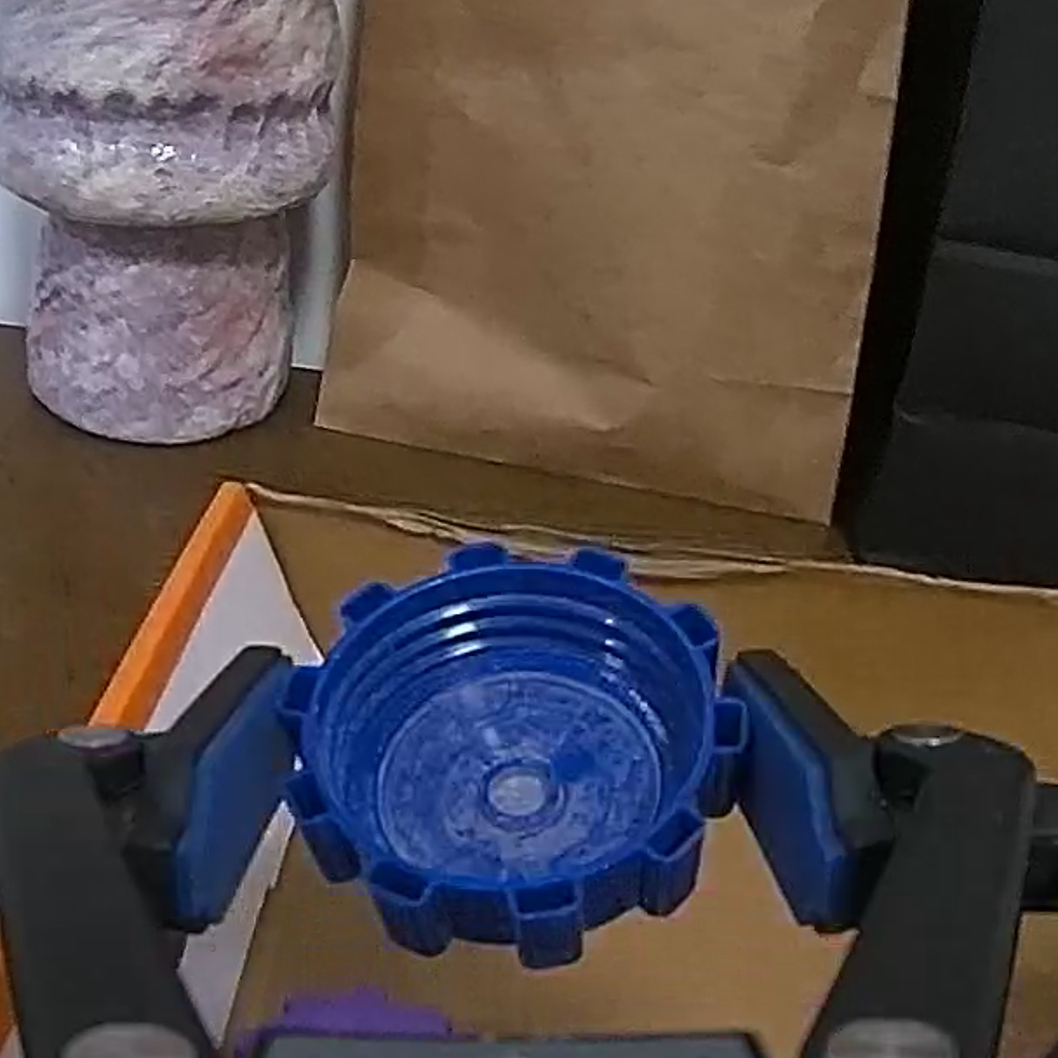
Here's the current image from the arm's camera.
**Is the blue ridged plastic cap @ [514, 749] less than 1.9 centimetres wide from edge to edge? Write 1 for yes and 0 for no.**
0

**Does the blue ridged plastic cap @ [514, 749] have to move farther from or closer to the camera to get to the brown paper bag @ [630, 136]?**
farther

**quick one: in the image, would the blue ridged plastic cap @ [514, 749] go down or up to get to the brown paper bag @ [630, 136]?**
up

